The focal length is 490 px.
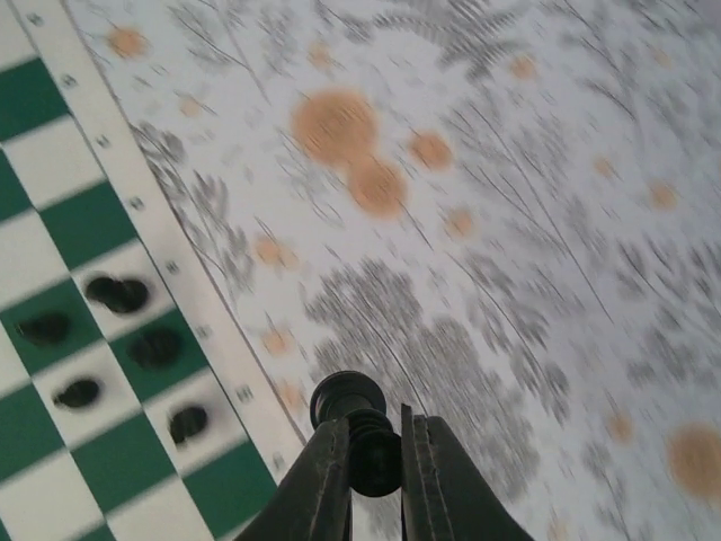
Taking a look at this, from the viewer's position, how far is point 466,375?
0.258 meters

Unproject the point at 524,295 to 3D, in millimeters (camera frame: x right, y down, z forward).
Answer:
(92, 14, 269)

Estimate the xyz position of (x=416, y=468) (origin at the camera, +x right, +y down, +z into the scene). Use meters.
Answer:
(0.008, 0.028, 0.068)

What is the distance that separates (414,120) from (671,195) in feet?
0.545

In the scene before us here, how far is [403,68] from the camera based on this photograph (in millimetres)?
281

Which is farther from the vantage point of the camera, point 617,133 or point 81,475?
point 617,133

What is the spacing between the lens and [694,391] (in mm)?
273

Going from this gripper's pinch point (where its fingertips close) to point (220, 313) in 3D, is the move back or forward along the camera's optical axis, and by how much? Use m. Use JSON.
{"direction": "forward", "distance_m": 0.151}

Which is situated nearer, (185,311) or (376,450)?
(376,450)

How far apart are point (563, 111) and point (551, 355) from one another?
147mm

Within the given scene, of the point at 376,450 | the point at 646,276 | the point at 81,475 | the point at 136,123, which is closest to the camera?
the point at 376,450

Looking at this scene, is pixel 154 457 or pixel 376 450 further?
pixel 154 457

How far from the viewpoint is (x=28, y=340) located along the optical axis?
233mm

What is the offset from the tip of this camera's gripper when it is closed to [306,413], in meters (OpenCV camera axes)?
(-0.032, 0.038, 0.151)

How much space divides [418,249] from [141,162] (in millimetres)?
152

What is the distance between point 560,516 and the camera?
25.3 centimetres

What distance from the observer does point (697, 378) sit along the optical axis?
0.900 ft

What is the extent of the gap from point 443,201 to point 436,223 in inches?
0.54

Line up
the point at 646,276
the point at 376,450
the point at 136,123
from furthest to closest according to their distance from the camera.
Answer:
the point at 646,276
the point at 136,123
the point at 376,450

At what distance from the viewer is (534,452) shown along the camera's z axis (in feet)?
0.841

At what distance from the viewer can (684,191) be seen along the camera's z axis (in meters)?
0.292

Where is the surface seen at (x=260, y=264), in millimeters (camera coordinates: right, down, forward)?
(-52, -3, 254)

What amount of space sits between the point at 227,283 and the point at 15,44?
0.543 feet

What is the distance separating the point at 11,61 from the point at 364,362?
0.239m

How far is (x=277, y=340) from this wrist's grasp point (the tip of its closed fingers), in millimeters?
161

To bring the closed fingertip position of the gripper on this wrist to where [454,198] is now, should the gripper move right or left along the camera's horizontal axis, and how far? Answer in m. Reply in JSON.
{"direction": "right", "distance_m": 0.049}

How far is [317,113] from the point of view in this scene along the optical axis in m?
0.270
